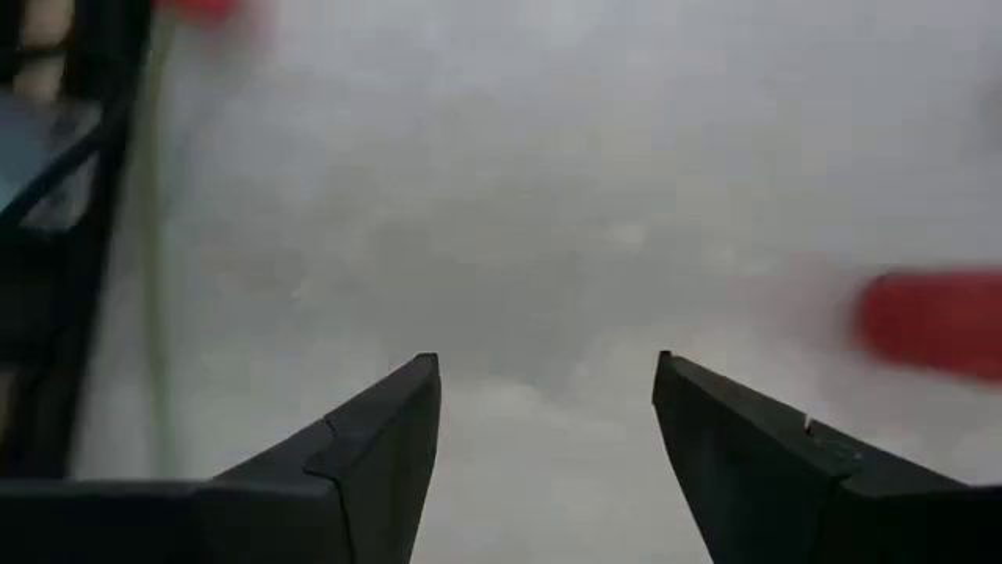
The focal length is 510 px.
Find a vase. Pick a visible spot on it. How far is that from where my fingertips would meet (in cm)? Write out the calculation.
Where the fingertips would meet: pixel (552, 376), depth ≈ 11.0 cm
Vase: pixel (932, 321), depth ≈ 21.9 cm
Forward = object depth - fingertip depth = 21.9 - 11.0 = 10.9 cm
Right of the fingertips ≈ 17.6 cm
Down from the fingertips ≈ -0.4 cm
Total distance = √(forward² + right² + down²) = √(10.9² + 17.6² + (-0.4)²) = 20.7 cm
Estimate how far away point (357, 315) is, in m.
0.24
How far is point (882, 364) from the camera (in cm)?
26.0
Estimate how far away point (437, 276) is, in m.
0.24
